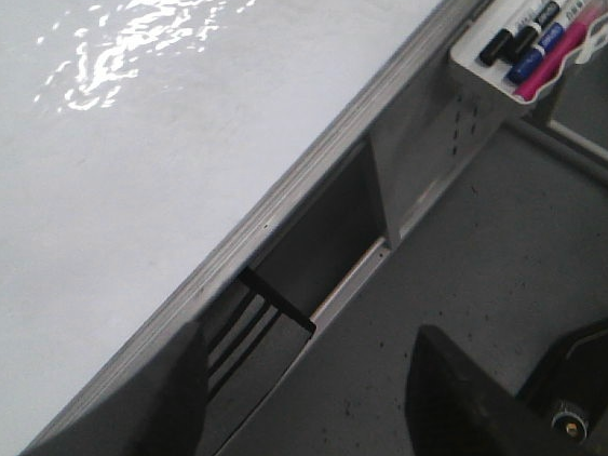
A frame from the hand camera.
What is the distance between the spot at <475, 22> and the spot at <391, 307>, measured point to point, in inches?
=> Approx. 27.9 in
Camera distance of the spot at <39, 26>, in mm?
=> Approx. 227 mm
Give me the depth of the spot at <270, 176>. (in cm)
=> Approx. 29.2 cm
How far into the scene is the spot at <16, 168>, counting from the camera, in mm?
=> Approx. 238 mm
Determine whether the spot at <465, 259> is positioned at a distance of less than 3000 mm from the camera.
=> Yes
